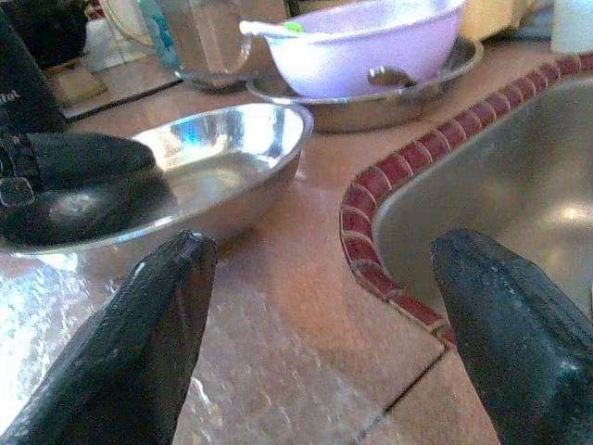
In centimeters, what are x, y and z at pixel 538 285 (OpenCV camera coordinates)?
(4.4, 1.2, 6.7)

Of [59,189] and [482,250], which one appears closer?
[482,250]

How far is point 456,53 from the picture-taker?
0.282 metres

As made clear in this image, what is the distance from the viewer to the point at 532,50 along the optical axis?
13.42 inches

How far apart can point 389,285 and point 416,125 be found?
149 mm

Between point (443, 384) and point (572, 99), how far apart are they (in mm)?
304

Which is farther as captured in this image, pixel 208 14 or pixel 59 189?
pixel 208 14

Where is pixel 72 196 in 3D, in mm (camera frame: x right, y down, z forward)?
(-129, -13, 213)

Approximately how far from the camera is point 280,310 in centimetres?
14.0

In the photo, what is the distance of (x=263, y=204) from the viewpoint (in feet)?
0.545

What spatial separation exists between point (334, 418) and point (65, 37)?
583 mm

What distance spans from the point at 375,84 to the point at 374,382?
19.1cm

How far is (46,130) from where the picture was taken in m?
0.370

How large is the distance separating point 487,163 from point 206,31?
29.2 cm

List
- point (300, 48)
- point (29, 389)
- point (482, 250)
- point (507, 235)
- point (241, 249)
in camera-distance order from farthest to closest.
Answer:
point (507, 235) → point (300, 48) → point (241, 249) → point (29, 389) → point (482, 250)

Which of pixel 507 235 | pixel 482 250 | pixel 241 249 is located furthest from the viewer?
pixel 507 235

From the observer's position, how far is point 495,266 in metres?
0.073

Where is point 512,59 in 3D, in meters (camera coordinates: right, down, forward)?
(0.196, -0.143, 0.332)

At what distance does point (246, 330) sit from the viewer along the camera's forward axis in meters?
0.135

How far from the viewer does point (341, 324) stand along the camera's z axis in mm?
131

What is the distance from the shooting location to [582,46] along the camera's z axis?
30.8cm

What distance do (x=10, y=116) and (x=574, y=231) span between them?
53.4 cm
